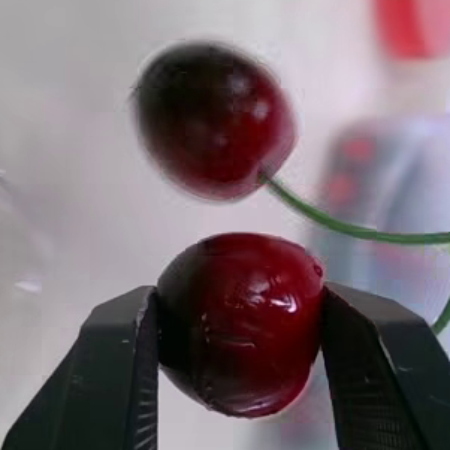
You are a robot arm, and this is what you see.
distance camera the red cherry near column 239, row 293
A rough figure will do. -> 0.09 metres
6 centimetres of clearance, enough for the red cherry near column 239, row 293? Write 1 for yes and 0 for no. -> 1
